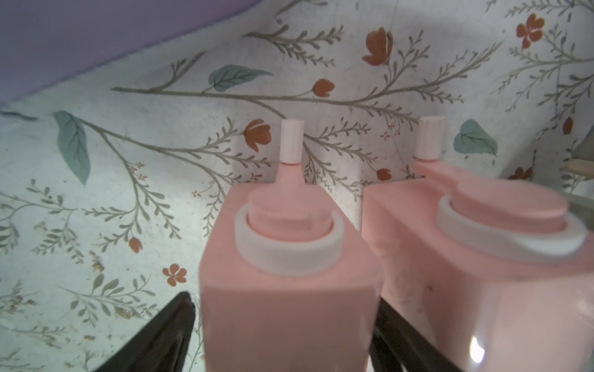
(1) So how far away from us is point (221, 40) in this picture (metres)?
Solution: 0.099
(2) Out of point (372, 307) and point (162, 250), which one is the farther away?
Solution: point (162, 250)
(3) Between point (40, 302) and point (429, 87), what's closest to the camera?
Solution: point (429, 87)
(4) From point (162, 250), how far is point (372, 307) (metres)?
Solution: 0.128
